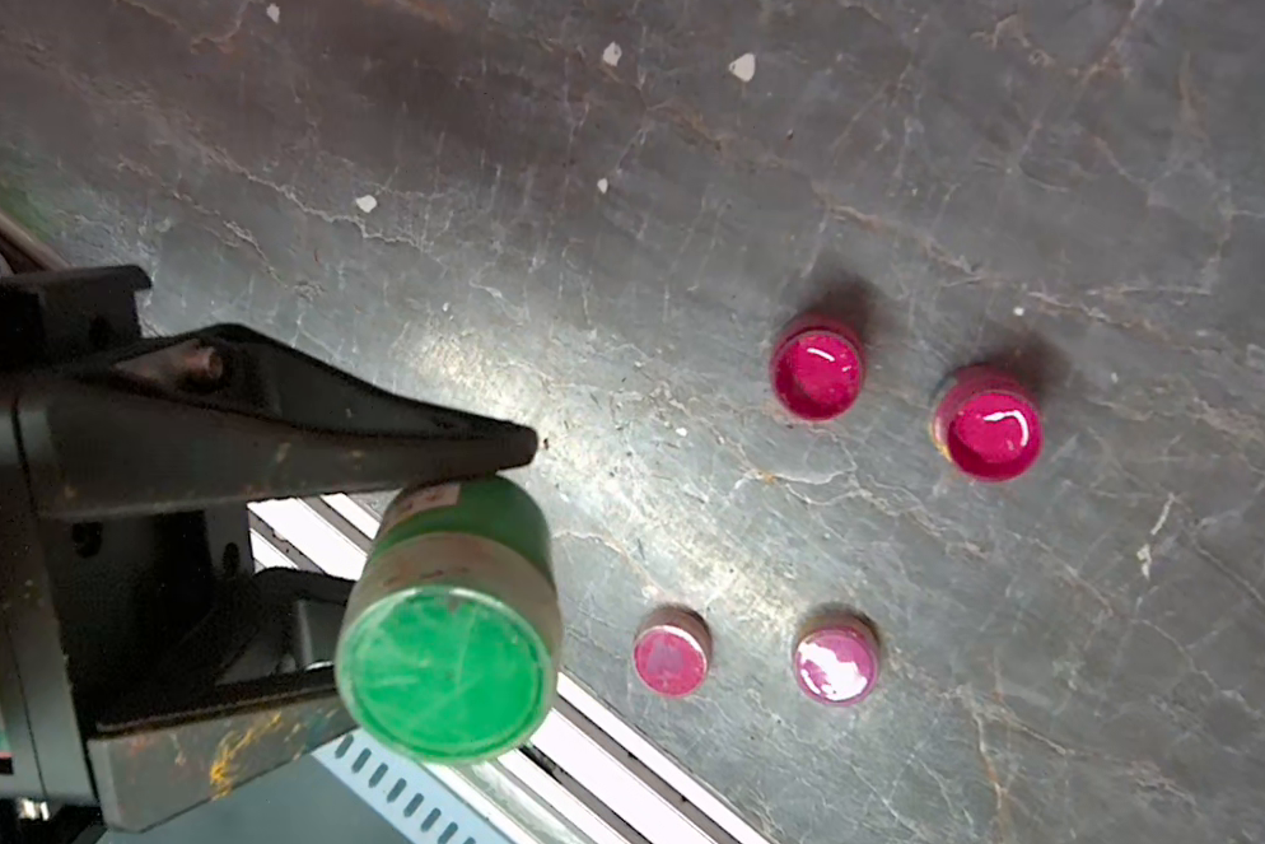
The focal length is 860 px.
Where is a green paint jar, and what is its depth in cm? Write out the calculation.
Location: (449, 642)
Endpoints: (340, 637), (559, 609)
Apparent span = sqrt((559 - 340)**2 + (637 - 609)**2) = 221 px
True span ~ 3.3 cm
Distance from the camera = focal length * true span / apparent span = 860 * 3.3 / 221 = 12.8 cm
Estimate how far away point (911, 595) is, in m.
0.338
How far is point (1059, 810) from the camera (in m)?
0.343
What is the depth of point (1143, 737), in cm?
32.7
